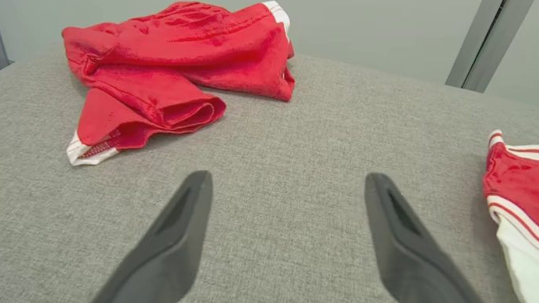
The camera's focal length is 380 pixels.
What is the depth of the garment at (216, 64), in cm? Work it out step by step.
Actual size ≈ 16.3 cm
Edge pixels: (88, 94), (292, 47)
Size in pixels = √((292 − 88)² + (94 − 47)²) = 209 px
Depth = focal length × actual size / size in pixels = 380 × 16.3 / 209 = 29.6 cm
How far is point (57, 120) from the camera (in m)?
0.268
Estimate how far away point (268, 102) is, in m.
0.313
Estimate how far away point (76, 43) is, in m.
0.296
